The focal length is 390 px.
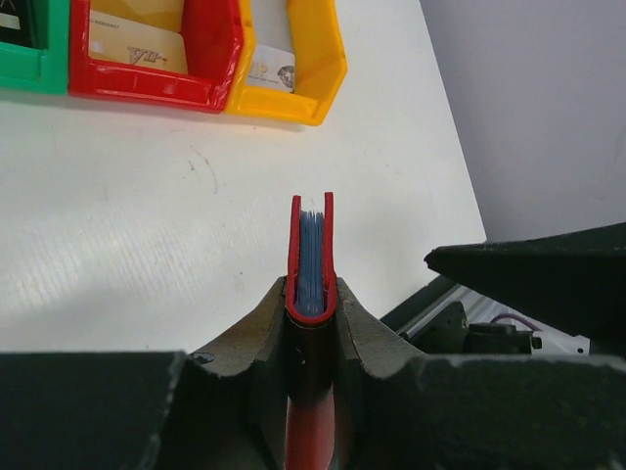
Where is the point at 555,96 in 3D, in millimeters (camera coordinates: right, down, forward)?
(383, -230, 606)

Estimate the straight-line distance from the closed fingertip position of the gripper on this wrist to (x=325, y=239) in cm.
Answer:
2.1

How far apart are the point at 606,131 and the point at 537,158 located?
0.101 metres

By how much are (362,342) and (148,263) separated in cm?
27.5

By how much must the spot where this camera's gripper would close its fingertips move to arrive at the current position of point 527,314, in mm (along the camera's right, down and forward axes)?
(96, 16, 20)

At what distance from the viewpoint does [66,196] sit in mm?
282

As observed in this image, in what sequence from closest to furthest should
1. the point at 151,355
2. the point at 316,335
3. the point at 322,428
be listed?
the point at 151,355, the point at 316,335, the point at 322,428

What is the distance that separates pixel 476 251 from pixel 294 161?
301 mm

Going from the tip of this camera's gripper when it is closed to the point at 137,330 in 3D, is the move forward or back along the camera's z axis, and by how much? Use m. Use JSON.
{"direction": "forward", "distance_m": 0.154}

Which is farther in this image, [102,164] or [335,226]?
[335,226]

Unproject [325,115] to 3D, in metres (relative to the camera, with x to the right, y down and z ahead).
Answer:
(0.011, -0.136, 0.414)

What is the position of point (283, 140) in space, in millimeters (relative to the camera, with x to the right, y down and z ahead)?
(-35, -110, 422)

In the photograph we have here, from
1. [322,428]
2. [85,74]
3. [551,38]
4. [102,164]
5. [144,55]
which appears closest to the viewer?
[322,428]

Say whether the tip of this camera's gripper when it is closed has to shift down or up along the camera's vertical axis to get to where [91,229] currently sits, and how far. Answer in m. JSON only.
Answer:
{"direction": "up", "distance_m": 0.026}

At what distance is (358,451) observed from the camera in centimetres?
6.2

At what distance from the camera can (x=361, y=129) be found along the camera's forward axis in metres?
0.511

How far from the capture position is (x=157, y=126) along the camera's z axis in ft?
1.096

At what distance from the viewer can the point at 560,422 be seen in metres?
0.030

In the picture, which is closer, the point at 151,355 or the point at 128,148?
the point at 151,355

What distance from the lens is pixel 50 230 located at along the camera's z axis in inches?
10.77

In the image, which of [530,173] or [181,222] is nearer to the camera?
[181,222]

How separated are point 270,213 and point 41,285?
0.206 meters

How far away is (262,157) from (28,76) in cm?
20.4

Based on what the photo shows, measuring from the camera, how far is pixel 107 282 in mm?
293

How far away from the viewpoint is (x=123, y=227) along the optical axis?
306 mm

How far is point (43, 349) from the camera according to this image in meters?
0.263

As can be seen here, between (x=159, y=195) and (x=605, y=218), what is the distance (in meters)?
0.667
